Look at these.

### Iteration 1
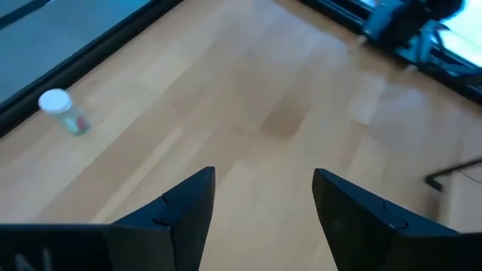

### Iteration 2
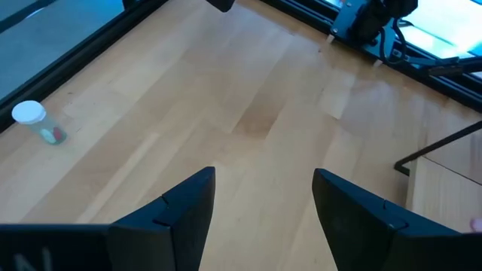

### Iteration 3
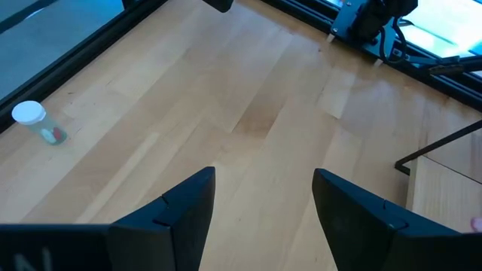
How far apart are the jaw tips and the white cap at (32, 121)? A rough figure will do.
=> 279 mm
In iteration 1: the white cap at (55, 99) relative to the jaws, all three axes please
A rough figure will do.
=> 206 mm to the left, then 7 mm up, then 152 mm forward
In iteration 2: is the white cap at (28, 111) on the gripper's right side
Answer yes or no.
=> no
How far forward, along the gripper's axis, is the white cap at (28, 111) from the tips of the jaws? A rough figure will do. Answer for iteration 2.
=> 154 mm
